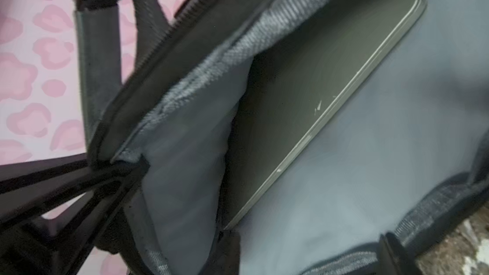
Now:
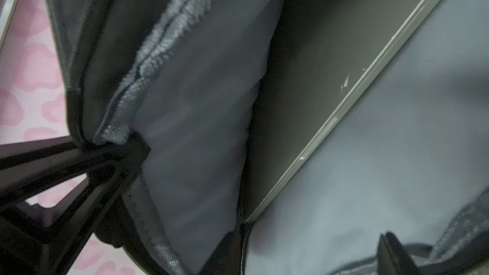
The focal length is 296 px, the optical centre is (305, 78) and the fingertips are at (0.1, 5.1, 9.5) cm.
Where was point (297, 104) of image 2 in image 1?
[277, 127]
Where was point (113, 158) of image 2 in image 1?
[120, 175]
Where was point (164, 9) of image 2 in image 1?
[192, 69]
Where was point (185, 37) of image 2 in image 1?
[205, 88]
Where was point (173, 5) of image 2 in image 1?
[200, 67]
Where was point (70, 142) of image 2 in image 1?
[82, 161]
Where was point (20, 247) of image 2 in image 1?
[36, 254]
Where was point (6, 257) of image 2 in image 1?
[25, 263]
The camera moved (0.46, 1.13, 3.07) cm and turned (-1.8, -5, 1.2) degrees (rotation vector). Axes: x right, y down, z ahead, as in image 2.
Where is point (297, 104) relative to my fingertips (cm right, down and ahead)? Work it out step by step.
In image 1: (277, 127)
Lens distortion: small, but non-square pixels can throw off triangulation
Estimated depth ≈ 22.3 cm
Right of the camera ≈ -0.7 cm
Down from the camera ≈ 1.8 cm
From the fingertips = (right, down, depth) - fingertips = (-0.7, 1.8, 22.3) - (0.1, 5.1, 9.5) = (-0.8, -3.3, 12.8) cm
Is that point where the fingertips would close? no
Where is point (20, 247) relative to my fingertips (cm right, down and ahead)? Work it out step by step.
In image 1: (36, 254)
Lens distortion: small
Corrected for the turn = (36, 254) rotated by (1.8, 5, -1.2) degrees = (87, 235)
Disparity in x = 87 - 20 = 67 px
Pixels from centre = 87 - 305 = -218 px
Depth = (focal length · move right - pixels from centre · move ahead) / disparity = (296 · 0.46 - (-218) · 3.07) / 67 = (136.16 - (-669.26)) / 67 = 805.42 / 67 = 12.0 cm
Right of the camera ≈ -11.6 cm
Down from the camera ≈ 6.4 cm
From the fingertips = (right, down, depth) - fingertips = (-11.6, 6.4, 12.0) - (0.1, 5.1, 9.5) = (-11.7, 1.3, 2.5) cm
Is that point where the fingertips would close? no
